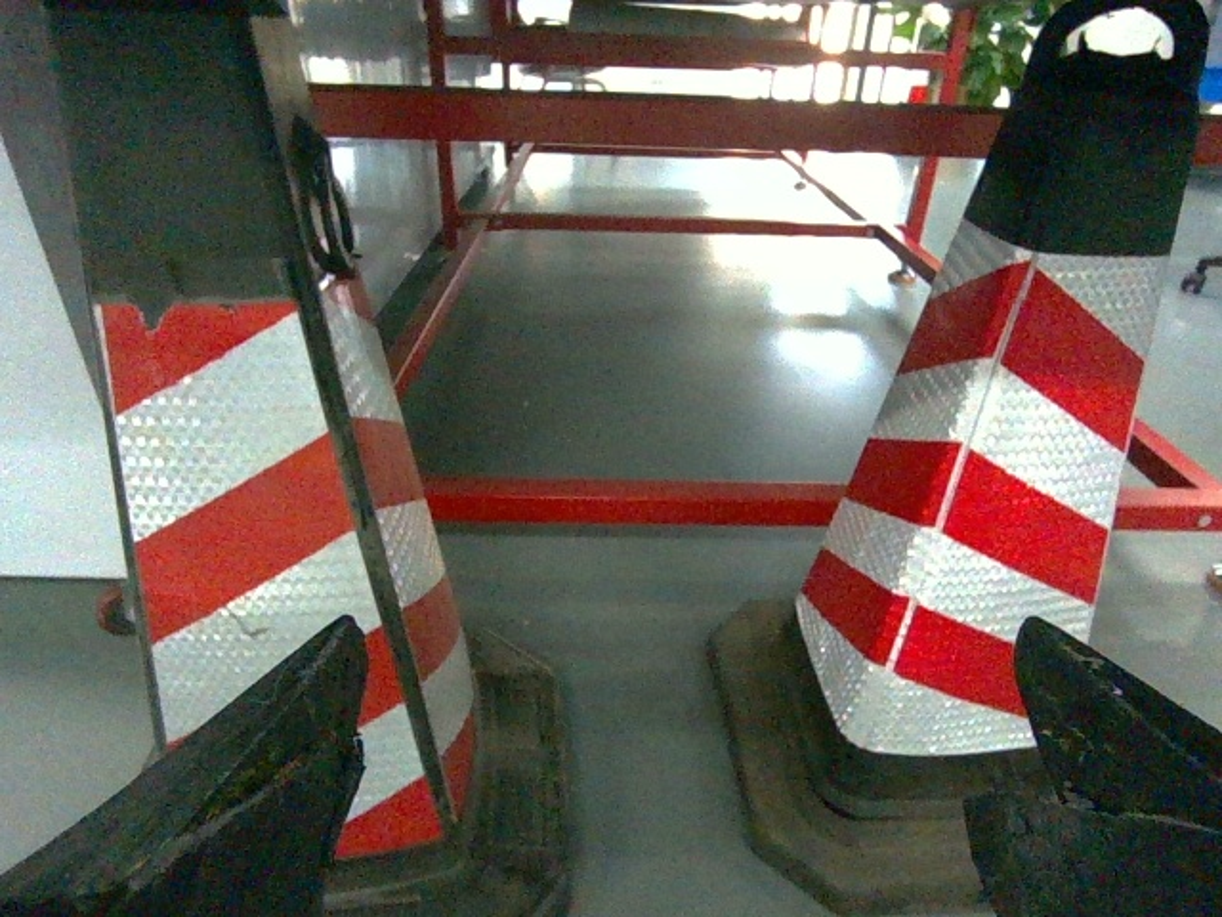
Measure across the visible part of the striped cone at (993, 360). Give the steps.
True span ≈ 16.3 cm
Edge pixels: (917, 328), (1132, 421)
Apparent span = √((1132 − 917)² + (421 − 328)²) = 234 px
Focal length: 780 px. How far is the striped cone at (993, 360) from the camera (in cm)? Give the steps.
Depth = focal length × true span ÷ apparent span = 780 × 16.3 ÷ 234 = 54.3 cm
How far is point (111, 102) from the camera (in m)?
0.34
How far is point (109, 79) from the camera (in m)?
0.34
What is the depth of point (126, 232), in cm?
36.7
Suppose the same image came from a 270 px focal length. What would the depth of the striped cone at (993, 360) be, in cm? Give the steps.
Depth = focal length × true span ÷ apparent span = 270 × 16.3 ÷ 234 = 18.8 cm
